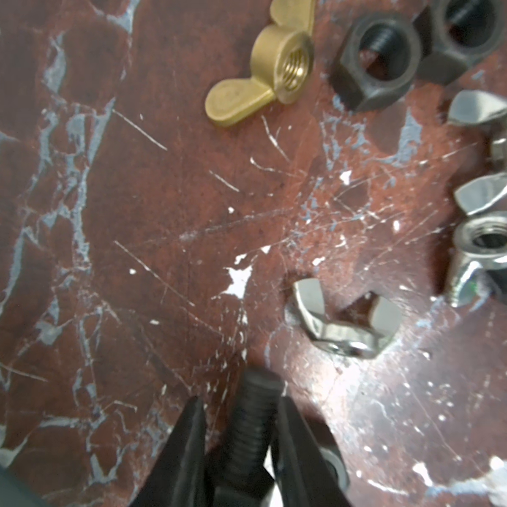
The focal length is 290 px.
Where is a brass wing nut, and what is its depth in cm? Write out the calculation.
Location: (282, 55)
Opposite edges: (251, 52), (303, 88)
Apparent size = √((303 - 251)² + (88 - 52)²) = 63 px
Real size ≈ 1.9 cm
Distance from the camera = focal length · real size / apparent size = 290 · 1.9 / 63 = 8.7 cm
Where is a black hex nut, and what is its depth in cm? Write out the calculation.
Location: (381, 32)
Opposite edges: (342, 45), (413, 80)
Apparent size = √((413 - 342)² + (80 - 45)²) = 79 px
Real size ≈ 2.4 cm
Distance from the camera = focal length · real size / apparent size = 290 · 2.4 / 79 = 8.8 cm
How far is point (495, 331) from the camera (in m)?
0.11
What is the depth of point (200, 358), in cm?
10.4
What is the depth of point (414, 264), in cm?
10.4
